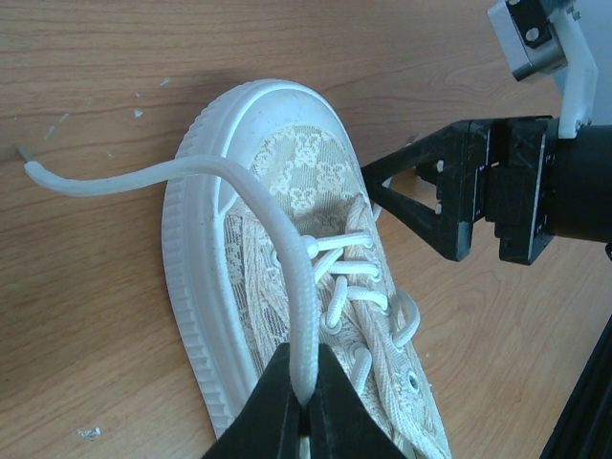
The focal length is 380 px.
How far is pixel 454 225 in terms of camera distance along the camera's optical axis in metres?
0.18

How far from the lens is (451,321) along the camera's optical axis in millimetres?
274

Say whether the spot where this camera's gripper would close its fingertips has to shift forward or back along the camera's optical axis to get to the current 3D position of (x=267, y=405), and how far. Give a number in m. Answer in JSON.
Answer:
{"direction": "back", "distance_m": 0.031}

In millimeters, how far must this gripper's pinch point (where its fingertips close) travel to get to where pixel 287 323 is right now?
43

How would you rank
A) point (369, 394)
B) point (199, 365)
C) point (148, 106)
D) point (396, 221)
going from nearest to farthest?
point (369, 394) → point (199, 365) → point (148, 106) → point (396, 221)

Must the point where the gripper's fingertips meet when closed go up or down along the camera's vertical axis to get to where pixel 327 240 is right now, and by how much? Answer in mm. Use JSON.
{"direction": "up", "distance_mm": 31}

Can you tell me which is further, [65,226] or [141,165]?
[141,165]

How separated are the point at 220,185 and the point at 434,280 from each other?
0.19m

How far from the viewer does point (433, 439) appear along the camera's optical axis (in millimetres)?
135

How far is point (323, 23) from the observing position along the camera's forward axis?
0.27m

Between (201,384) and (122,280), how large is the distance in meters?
0.06

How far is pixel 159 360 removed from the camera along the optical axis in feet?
0.52

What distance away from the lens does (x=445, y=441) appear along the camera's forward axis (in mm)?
141

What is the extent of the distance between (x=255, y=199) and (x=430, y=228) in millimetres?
128

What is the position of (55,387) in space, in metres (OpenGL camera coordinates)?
(-0.091, -0.058, -0.136)

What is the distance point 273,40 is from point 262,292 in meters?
0.17

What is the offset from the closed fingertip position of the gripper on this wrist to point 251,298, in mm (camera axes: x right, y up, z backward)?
(-19, 10, -42)

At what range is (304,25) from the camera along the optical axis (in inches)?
10.15

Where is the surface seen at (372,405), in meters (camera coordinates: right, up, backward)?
(0.025, -0.062, -0.133)

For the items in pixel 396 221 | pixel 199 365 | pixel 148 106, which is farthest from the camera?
pixel 396 221

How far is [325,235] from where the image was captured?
0.591ft

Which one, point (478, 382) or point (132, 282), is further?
point (478, 382)

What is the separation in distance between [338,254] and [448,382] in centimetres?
16.1

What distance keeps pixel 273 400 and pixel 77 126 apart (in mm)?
153

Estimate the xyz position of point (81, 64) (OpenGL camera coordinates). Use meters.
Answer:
(-0.100, 0.076, -0.168)

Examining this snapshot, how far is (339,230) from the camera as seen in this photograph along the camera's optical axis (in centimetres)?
18.2

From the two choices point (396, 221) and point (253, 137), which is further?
point (396, 221)
